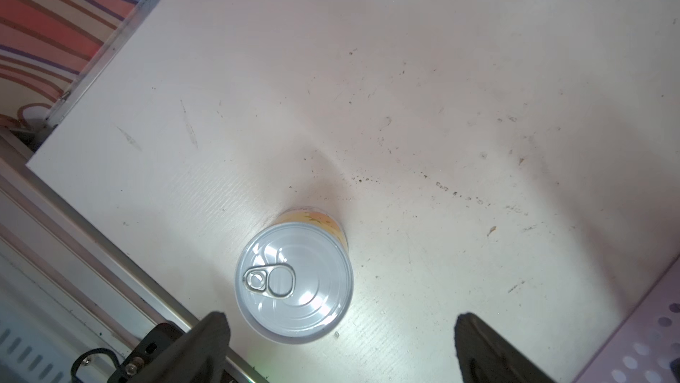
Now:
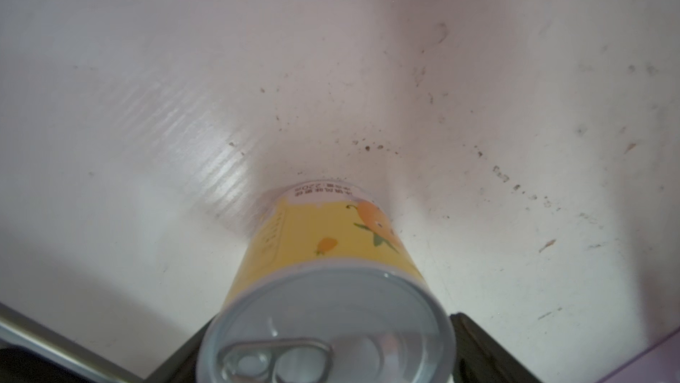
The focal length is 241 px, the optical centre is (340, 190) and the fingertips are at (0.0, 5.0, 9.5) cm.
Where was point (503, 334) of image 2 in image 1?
[485, 307]
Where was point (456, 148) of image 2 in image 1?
[410, 175]
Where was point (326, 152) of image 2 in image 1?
[338, 185]
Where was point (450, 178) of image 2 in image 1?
[411, 192]
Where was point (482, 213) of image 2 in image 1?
[437, 212]
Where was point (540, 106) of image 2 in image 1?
[453, 146]
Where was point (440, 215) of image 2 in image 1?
[411, 216]
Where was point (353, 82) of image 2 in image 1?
[348, 149]
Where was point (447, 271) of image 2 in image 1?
[425, 254]
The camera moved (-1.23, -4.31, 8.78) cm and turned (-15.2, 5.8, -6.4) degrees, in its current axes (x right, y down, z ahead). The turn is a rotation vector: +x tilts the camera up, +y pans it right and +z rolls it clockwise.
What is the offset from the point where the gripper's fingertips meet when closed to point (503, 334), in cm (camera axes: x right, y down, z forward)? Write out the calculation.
In image 1: (485, 307)
Lens distortion: small
Corrected for the turn = (485, 307) rotated by (15.2, -5.8, 6.4) degrees = (434, 244)
Shift in y = 244 - 334 = -90 px
Pixels from centre = 244 - 190 = 54 px
Depth = (focal length × move down - pixels from centre × move ahead) / shift = (241 × (-4.31) - 54 × 8.78) / (-90) = (-1038.71 - 474.12) / (-90) = -1512.83 / (-90) = 16.8 cm
Right of the camera ≈ 11.4 cm
Down from the camera ≈ 9.4 cm
From the fingertips = (right, down, depth) - fingertips = (11.4, 9.4, 16.8) - (0.0, 5.0, 9.5) = (11.4, 4.4, 7.3) cm
Is that point where the fingertips would close? no
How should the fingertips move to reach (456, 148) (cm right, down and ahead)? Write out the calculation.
In image 1: (410, 175)
Lens distortion: small
Corrected for the turn = (410, 175) rotated by (15.2, -5.8, 6.4) degrees = (392, 116)
Shift in x = 392 - 456 = -64 px
Pixels from centre = 392 - 340 = 52 px
Depth = (focal length × move right - pixels from centre × move ahead) / shift = (241 × (-1.23) - 52 × 8.78) / (-64) = (-296.43 - 456.56) / (-64) = -752.99 / (-64) = 11.8 cm
Right of the camera ≈ 5.7 cm
Down from the camera ≈ -1.9 cm
From the fingertips = (right, down, depth) - fingertips = (5.7, -1.9, 11.8) - (0.0, 5.0, 9.5) = (5.7, -6.9, 2.3) cm
Is that point where the fingertips would close? no
